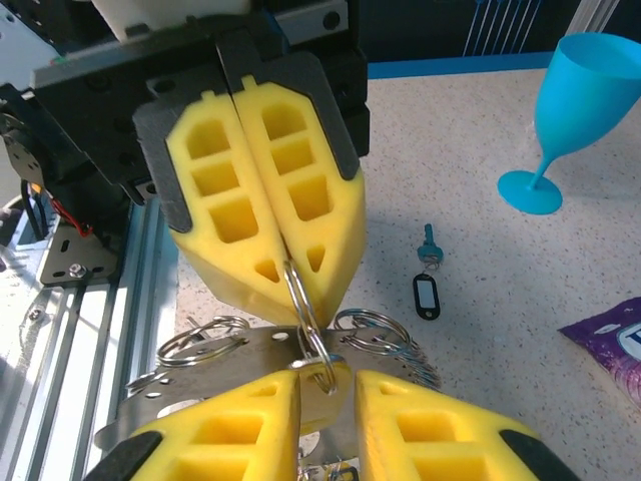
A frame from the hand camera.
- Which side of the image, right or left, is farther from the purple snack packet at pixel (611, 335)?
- Left
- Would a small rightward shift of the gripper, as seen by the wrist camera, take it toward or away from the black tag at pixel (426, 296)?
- Toward
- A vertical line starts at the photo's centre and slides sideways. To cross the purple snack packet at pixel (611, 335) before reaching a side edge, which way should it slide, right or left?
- Right
